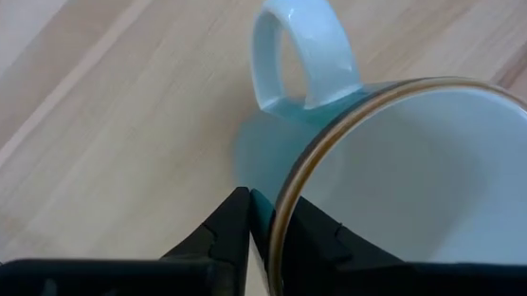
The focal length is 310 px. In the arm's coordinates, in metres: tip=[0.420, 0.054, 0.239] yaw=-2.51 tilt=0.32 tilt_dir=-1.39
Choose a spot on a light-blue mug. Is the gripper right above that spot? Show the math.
Light-blue mug: pixel (404, 154)
Spot straight below the gripper: (227, 167)
Error right in the image ≈ 0.050 m
Error up in the image ≈ 0.016 m
Image right, in the arm's axes = (cos(yaw), sin(yaw)) = (cos(-2.51), sin(-2.51)) = (-0.807, -0.590)
Image up, in the arm's axes = (-sin(yaw), cos(yaw)) = (0.590, -0.807)
Move = error right × image right + error up × image up = 0.050 × (-0.807, -0.590) + 0.016 × (0.590, -0.807) = (-0.031, -0.042) m
Goal = tip + move = (0.420, 0.054) + (-0.031, -0.042) = (0.389, 0.012) m
Length of the move = √((-0.031)² + (-0.042)²) = 0.052 m
Lined up (within 0.02 m)? 0.052 ≥ 0.02, so no
